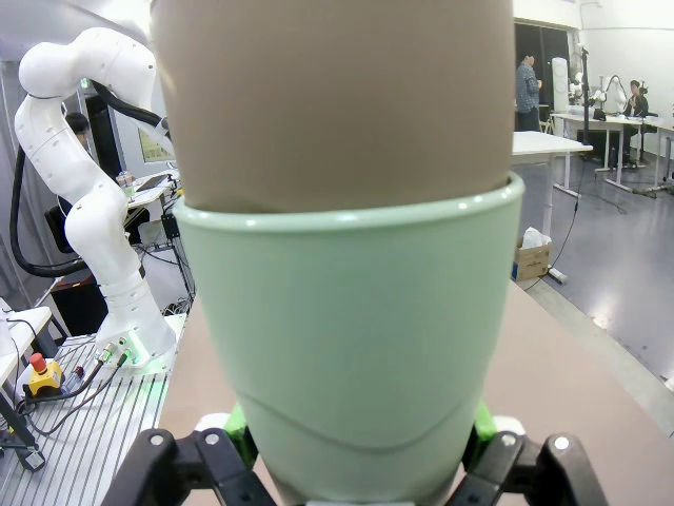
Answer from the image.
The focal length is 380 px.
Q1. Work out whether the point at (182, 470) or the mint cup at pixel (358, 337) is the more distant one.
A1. That would be the point at (182, 470).

